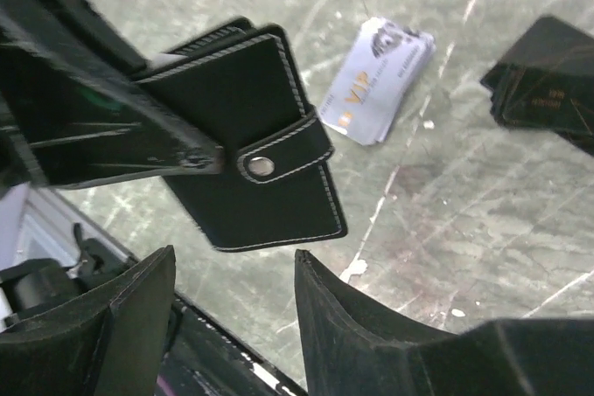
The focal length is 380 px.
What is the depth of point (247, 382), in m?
0.39
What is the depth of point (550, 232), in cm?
24.8
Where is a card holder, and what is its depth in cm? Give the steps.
Position in the image: (262, 205)
Edge pixels: (195, 38), (282, 244)
Size in the image = sqrt((282 - 195)**2 + (244 - 38)**2) = 224 px
Real size ~ 10.5 cm
Depth = focal length * real size / size in the image = 380 * 10.5 / 224 = 17.8 cm
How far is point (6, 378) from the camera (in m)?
0.05
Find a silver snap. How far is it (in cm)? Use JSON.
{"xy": [262, 166], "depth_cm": 16.9}
